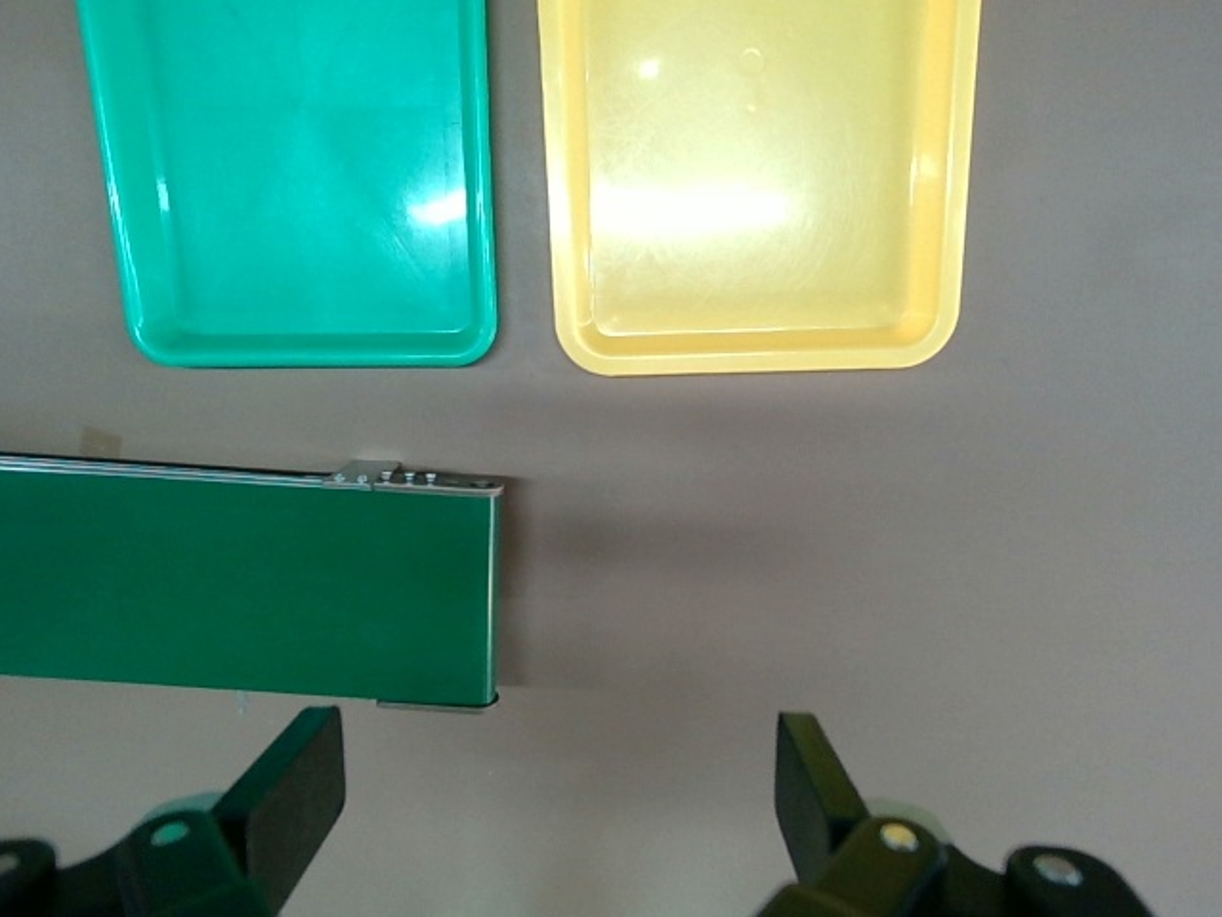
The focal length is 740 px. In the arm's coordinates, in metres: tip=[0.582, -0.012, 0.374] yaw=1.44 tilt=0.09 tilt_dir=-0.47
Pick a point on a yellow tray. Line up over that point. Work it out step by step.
Yellow tray: at (757, 161)
Going straight down, the gripper lands at: (610, 442)
Gap right in the picture ≈ 0.100 m
Gap up in the picture ≈ 0.189 m
Picture right, in the arm's axes = (cos(yaw), sin(yaw)) = (cos(1.44), sin(1.44)) = (0.130, 0.991)
Picture up, in the arm's axes = (-sin(yaw), cos(yaw)) = (-0.991, 0.130)
Move = gap right × picture right + gap up × picture up = 0.100 × (0.130, 0.991) + 0.189 × (-0.991, 0.130) = (-0.174, 0.124) m
Target = tip + move = (0.582, -0.012) + (-0.174, 0.124) = (0.408, 0.112) m
Distance to move = √((-0.174)² + 0.124²) = 0.214 m
Lined up before the move (within 0.02 m)? 0.214 ≥ 0.02, so no
